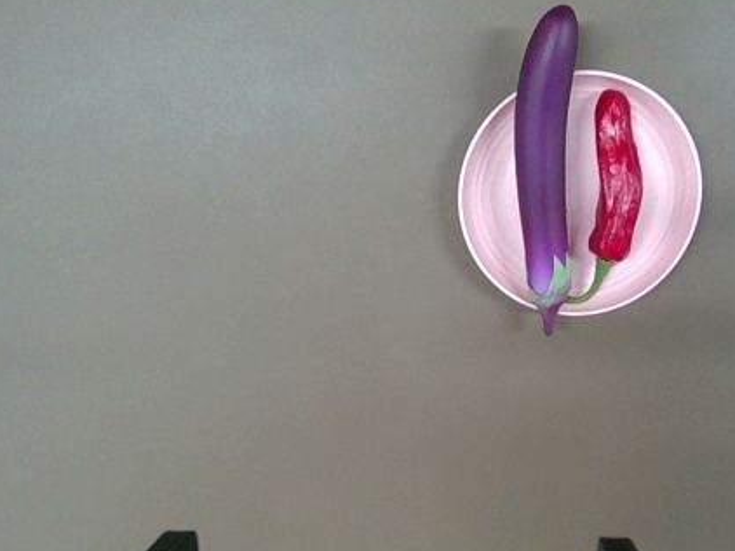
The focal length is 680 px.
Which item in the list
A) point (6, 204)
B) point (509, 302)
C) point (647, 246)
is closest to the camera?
point (647, 246)

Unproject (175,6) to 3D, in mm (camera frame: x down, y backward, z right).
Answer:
(-219, -585, -155)

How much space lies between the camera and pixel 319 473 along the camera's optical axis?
65.4cm

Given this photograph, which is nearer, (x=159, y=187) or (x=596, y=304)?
(x=596, y=304)

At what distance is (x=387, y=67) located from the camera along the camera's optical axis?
0.571 m

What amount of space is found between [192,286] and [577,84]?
37.6 centimetres

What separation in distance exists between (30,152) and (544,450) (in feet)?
1.747

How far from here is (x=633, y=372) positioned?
593mm

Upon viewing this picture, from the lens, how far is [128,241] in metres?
0.631

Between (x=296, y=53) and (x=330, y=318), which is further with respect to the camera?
(x=330, y=318)

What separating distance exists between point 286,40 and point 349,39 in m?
0.052

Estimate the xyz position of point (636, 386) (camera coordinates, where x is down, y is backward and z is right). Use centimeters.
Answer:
(10.2, -59.5, 24.8)

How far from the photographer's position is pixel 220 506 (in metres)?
0.676

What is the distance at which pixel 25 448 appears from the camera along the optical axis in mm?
689

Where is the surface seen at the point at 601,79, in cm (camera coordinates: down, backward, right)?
(-15.5, -52.6, 18.5)

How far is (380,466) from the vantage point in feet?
2.114

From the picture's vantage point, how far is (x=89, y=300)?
25.49 inches

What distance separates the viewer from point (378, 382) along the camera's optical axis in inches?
24.70

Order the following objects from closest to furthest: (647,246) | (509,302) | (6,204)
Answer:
(647,246) < (509,302) < (6,204)

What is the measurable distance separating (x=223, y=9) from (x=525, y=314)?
360 millimetres

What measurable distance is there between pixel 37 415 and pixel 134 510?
0.131 m

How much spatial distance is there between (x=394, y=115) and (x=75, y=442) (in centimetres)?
43.9

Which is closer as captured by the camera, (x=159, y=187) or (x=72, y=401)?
(x=159, y=187)
